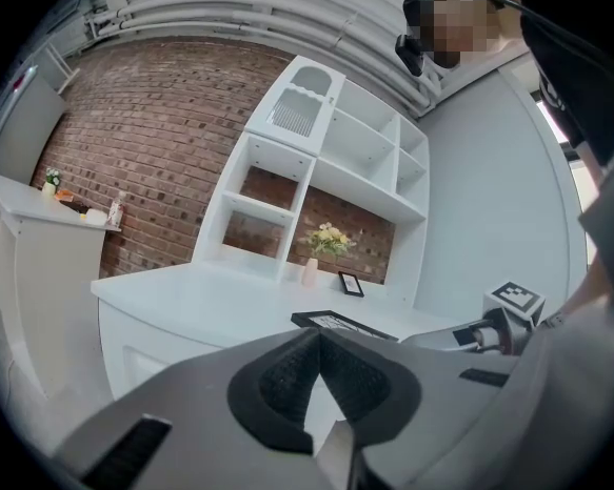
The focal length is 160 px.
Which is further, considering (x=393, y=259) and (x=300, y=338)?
(x=393, y=259)

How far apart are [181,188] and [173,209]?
115mm

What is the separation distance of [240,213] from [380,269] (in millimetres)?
935

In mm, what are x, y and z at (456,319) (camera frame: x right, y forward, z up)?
(897, 676, -448)

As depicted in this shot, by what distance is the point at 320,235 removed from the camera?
0.700m

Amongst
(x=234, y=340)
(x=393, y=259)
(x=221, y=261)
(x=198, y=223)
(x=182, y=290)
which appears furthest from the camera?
(x=393, y=259)

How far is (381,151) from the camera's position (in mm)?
776

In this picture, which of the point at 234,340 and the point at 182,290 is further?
the point at 182,290

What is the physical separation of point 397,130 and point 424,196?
0.413 meters

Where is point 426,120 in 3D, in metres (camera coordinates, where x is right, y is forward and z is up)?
(1.252, 1.188, 1.358)

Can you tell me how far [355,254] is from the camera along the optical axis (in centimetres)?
95.7

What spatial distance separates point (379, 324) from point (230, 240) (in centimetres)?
72.5

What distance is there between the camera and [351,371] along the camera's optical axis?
0.069 m

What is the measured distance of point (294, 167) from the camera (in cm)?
65.0

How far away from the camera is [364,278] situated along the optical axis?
0.976m

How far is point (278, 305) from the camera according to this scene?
0.319 metres

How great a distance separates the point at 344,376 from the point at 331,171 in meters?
0.690

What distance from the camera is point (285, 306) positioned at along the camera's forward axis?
326 mm

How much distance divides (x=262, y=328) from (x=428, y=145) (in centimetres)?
133.7

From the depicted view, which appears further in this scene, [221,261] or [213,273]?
[221,261]

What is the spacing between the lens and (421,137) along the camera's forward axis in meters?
0.813

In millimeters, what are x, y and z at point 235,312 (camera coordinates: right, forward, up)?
(-111, 224, -104)

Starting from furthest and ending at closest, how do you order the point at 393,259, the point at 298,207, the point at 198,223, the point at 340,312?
the point at 393,259 > the point at 198,223 > the point at 298,207 > the point at 340,312
